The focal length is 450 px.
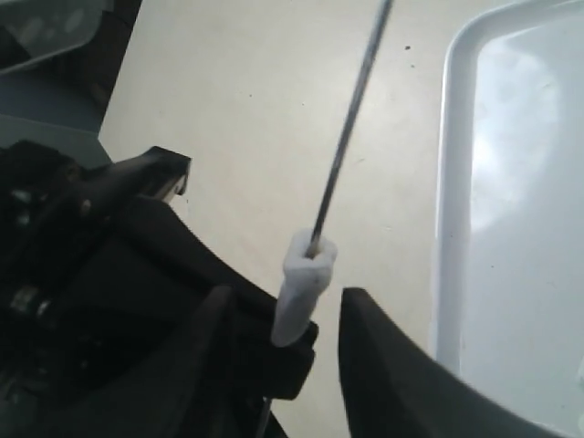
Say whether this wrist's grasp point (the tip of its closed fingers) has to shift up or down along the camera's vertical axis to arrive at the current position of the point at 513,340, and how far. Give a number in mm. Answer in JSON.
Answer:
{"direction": "down", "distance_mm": 49}

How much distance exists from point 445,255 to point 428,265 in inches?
0.76

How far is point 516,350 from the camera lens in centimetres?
26.0

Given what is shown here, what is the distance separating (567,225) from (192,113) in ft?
1.541

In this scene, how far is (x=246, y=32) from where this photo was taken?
52.6cm

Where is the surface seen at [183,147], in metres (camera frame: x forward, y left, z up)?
(0.609, 0.145, 0.072)

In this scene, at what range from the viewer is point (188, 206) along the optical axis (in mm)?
576

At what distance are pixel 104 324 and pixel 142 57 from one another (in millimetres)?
727

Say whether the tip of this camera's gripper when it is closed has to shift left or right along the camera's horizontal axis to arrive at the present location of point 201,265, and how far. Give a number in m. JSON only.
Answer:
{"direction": "left", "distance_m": 0.026}

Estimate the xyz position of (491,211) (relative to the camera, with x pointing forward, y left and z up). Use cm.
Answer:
(28.1, -12.4, -0.7)

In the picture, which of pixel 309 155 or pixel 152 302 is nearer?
pixel 152 302

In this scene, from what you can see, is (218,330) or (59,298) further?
(59,298)

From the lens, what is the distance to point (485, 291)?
277 millimetres

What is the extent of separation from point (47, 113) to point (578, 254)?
1.503 meters

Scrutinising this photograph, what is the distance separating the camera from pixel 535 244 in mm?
259

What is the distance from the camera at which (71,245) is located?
0.416ft

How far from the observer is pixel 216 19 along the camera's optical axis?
58.5 cm

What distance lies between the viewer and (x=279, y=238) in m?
0.431

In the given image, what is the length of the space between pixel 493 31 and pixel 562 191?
0.373 feet

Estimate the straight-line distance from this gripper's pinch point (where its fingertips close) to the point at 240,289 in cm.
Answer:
2.0

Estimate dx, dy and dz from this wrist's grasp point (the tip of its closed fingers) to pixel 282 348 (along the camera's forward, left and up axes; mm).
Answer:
(11, 2, -11)

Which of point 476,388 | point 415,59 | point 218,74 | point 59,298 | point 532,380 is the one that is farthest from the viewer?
point 218,74

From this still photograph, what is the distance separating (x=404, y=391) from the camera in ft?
0.237

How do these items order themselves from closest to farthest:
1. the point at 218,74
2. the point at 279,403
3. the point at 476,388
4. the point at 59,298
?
the point at 59,298 < the point at 476,388 < the point at 279,403 < the point at 218,74

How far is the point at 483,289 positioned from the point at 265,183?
9.56 inches

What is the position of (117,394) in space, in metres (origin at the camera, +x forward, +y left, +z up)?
(0.069, 0.026, -0.030)

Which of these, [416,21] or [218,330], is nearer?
[218,330]
